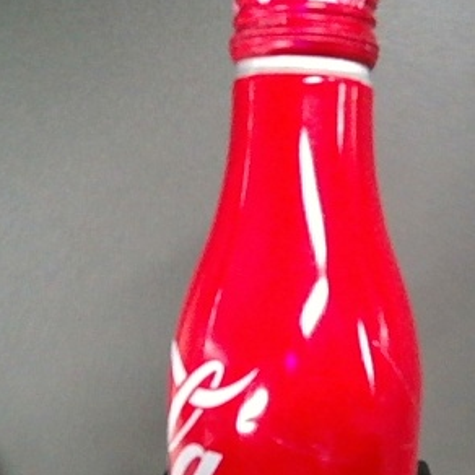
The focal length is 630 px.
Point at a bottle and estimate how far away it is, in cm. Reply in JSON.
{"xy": [295, 413], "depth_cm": 10.3}
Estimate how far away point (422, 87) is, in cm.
28.9
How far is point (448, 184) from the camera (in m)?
0.296
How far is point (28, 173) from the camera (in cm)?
27.4
